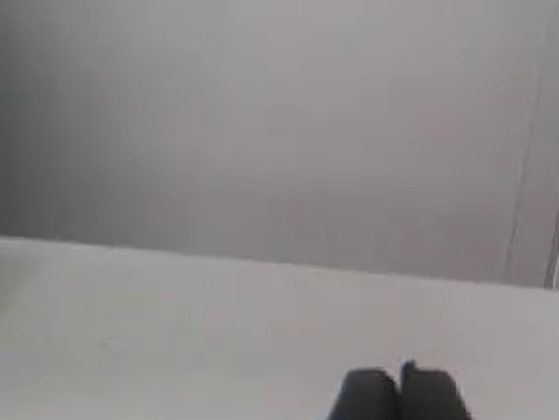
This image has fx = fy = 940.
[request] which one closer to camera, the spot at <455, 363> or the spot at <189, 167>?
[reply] The spot at <455, 363>
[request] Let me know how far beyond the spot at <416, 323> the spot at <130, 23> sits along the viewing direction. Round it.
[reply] ~41 cm
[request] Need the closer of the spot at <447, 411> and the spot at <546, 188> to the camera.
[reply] The spot at <447, 411>
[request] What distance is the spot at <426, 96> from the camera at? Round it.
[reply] ~108 cm
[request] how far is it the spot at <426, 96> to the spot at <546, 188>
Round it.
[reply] ~19 cm
